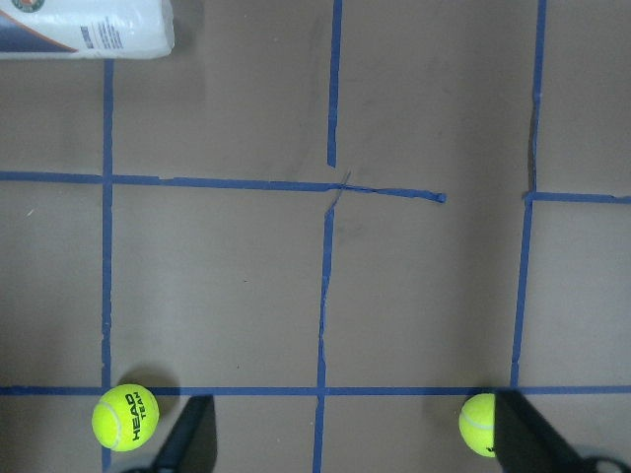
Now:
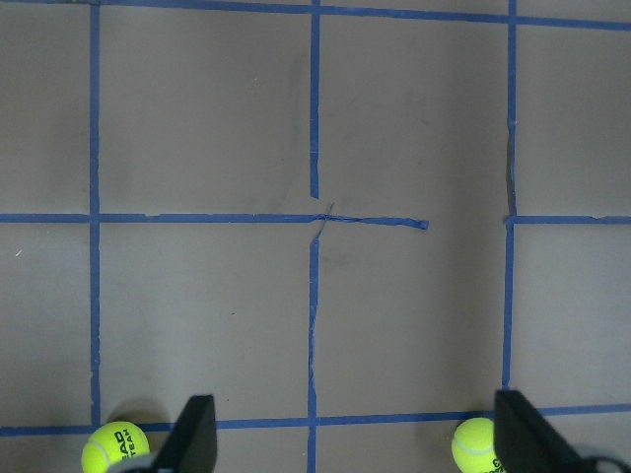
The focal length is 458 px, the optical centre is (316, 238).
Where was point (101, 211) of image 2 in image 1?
[114, 172]
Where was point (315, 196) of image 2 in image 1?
[332, 165]
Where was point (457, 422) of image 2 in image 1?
[466, 397]
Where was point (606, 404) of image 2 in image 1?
[615, 385]
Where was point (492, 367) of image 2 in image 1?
[503, 343]
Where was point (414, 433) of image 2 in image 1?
[422, 406]
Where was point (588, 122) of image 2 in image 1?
[614, 98]
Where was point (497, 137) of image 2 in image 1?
[520, 110]
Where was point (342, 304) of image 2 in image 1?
[355, 275]
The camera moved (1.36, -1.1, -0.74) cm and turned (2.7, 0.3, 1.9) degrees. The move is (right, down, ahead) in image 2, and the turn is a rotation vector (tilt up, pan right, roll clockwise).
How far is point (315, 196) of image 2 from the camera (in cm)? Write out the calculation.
In image 1: (332, 165)
Lens distortion: small
Corrected for the turn = (332, 165) rotated by (-2.7, -0.3, -1.9) degrees = (327, 187)
Parallax in x = 327 - 315 = 12 px
Pixels from centre = 327 - 316 = 11 px
Depth = (focal length * move right - pixels from centre * move ahead) / parallax = (458 * 1.36 - 11 * (-0.74)) / 12 = (622.88 - (-8.14)) / 12 = 631.02 / 12 = 52.6 cm
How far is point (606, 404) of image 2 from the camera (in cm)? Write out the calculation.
In image 1: (615, 385)
Lens distortion: small
Corrected for the turn = (615, 385) rotated by (-2.7, -0.3, -1.9) degrees = (621, 398)
Parallax in x = 621 - 606 = 15 px
Pixels from centre = 621 - 316 = 305 px
Depth = (focal length * move right - pixels from centre * move ahead) / parallax = (458 * 1.36 - 305 * (-0.74)) / 15 = (622.88 - (-225.7)) / 15 = 848.58 / 15 = 56.6 cm
